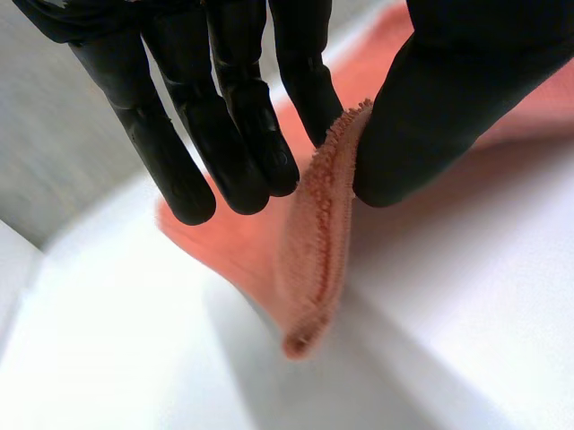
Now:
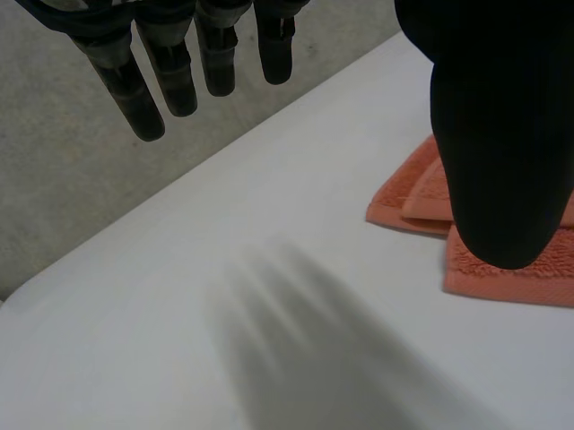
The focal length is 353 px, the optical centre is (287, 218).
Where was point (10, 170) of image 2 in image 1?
[39, 112]
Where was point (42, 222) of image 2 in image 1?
[74, 168]
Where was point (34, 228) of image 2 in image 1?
[66, 175]
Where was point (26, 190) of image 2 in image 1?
[56, 134]
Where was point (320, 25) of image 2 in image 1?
out of view
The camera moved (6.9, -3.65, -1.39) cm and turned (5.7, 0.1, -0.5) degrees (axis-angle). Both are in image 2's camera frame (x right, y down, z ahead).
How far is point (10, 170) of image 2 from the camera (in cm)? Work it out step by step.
Match in image 1: (39, 112)
Lens distortion: small
With the camera's turn undone = (39, 112) rotated by (-5.7, -0.1, 0.5) degrees = (45, 147)
Parallax in x = 45 - 10 = 35 px
Pixels from centre = 45 - 287 = -242 px
Depth = (focal length * move right - pixels from centre * move ahead) / parallax = (353 * 6.9 - (-242) * (-1.39)) / 35 = (2435.7 - 336.38) / 35 = 2099.32 / 35 = 60.0 cm
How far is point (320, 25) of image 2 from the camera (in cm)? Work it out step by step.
Match in image 1: out of view, so can't triangulate
Estimated depth: about 75.0 cm
